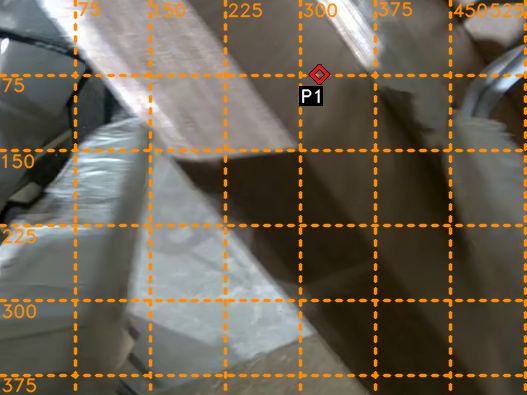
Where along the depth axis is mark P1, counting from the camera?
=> 14.2 centimeters
